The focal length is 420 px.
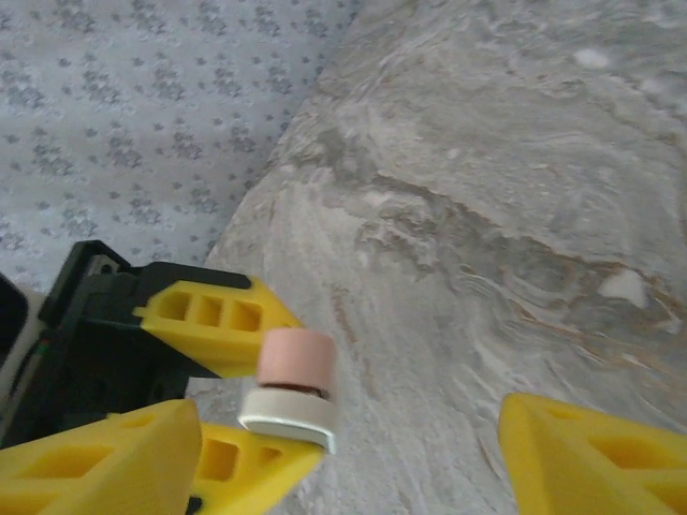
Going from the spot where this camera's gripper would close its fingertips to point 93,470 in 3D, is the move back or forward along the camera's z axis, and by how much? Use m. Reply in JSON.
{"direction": "back", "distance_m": 0.030}

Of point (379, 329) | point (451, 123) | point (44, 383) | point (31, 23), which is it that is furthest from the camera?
point (31, 23)

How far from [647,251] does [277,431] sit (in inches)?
8.02

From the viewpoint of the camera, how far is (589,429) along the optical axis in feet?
0.237

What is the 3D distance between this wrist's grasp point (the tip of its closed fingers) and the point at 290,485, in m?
0.053

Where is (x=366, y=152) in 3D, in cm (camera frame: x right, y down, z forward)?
(2.3, -11.2, 44.6)

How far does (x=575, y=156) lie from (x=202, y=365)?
0.826 ft

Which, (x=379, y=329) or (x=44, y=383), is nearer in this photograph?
(x=44, y=383)

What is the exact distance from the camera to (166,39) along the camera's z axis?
0.582 meters

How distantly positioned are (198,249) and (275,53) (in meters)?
0.339

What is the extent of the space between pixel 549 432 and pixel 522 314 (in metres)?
0.183

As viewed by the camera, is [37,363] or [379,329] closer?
[37,363]

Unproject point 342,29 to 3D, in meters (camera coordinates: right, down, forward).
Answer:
(-0.003, -0.395, 0.719)

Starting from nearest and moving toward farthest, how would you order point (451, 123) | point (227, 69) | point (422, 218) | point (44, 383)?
point (44, 383) < point (422, 218) < point (451, 123) < point (227, 69)

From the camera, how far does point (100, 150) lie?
0.571m

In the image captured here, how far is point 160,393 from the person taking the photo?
0.173 metres

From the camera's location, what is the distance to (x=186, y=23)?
1.936 feet

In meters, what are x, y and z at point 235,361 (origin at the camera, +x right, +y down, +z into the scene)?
(-0.041, 0.039, 0.158)

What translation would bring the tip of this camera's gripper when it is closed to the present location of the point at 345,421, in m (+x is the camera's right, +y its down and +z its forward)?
(-0.001, 0.081, 0.205)

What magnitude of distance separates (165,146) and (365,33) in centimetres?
33.4

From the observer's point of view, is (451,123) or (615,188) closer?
(615,188)

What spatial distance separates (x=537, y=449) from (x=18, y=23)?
0.676 m

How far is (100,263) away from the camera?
16.2 cm

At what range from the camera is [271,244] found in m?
0.503

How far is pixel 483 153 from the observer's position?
1.067 feet

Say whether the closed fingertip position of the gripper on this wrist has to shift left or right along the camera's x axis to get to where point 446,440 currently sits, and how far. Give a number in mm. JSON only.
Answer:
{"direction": "right", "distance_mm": 57}

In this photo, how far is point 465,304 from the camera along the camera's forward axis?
0.898 feet
